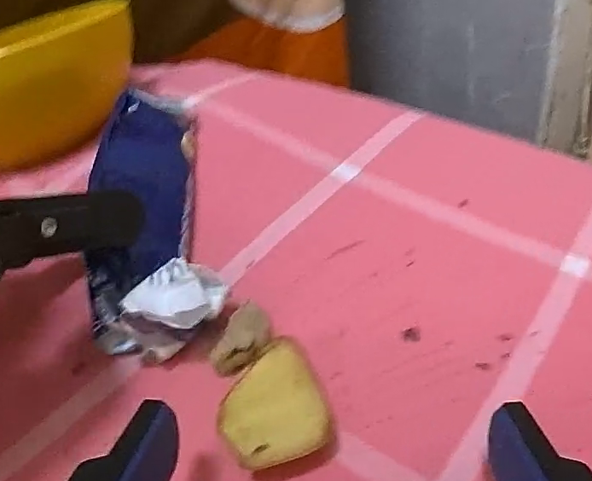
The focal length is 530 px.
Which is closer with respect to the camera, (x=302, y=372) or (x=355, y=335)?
(x=302, y=372)

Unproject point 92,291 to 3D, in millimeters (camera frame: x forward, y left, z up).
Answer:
(159, 65, -16)

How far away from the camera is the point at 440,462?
0.128 meters

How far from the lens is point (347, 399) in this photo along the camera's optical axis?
0.148m

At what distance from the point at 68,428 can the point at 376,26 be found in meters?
0.623

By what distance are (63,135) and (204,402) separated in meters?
0.175

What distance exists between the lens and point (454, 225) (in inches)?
7.82

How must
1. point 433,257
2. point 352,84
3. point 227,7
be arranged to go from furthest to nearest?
point 352,84, point 227,7, point 433,257

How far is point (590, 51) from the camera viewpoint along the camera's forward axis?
514mm

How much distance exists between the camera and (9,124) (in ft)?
0.753

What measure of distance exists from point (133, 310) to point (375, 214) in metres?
0.105

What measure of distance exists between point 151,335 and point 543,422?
120mm

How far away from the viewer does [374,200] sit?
215mm

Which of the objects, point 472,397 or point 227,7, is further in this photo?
point 227,7

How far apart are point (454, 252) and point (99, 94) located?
0.196 m

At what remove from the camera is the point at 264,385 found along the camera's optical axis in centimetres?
14.1

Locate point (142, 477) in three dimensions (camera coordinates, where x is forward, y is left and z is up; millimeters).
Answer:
(88, 29, -44)

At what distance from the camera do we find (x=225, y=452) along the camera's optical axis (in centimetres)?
13.8

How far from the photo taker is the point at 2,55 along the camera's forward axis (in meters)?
0.204

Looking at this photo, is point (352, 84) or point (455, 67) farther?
point (352, 84)

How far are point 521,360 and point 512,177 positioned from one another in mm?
97

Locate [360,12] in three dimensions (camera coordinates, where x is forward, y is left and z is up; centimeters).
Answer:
(63.9, -8.1, 30.0)

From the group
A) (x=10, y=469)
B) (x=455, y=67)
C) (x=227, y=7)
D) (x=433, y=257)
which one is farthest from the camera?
(x=455, y=67)
